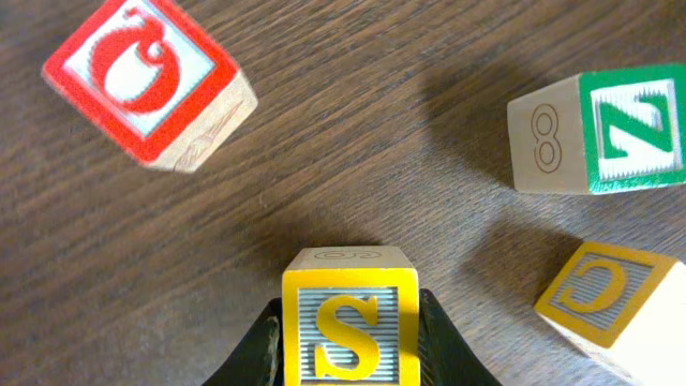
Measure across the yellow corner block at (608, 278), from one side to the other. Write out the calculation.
Actual span ≈ 2.9 cm
Edge pixels: (570, 329), (631, 249)
Apparent span = sqrt((631 - 570)^2 + (329 - 249)^2) = 101 px
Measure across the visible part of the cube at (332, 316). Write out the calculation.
Actual span ≈ 3.0 cm
Edge pixels: (283, 316), (418, 316)
Apparent span = 418 - 283 = 135 px
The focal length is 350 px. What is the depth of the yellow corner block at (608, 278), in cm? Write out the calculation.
Distance = focal length * actual span / apparent span = 350 * 2.9 / 101 = 10.0 cm
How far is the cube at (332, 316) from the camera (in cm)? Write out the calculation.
Distance = focal length * actual span / apparent span = 350 * 3.0 / 135 = 7.8 cm
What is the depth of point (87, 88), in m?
0.07
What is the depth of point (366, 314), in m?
0.08
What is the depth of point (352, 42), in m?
0.11
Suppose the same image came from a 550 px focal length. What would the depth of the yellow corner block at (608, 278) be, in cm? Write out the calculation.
Distance = focal length * actual span / apparent span = 550 * 2.9 / 101 = 15.8 cm
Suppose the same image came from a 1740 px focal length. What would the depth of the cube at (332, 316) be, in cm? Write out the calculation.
Distance = focal length * actual span / apparent span = 1740 * 3.0 / 135 = 38.7 cm
